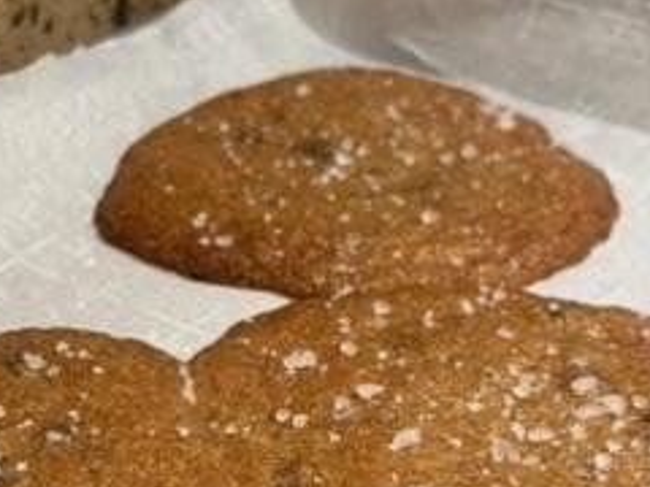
[INFO] the golden brown cookie at (353, 190) max extent: 8.1 cm
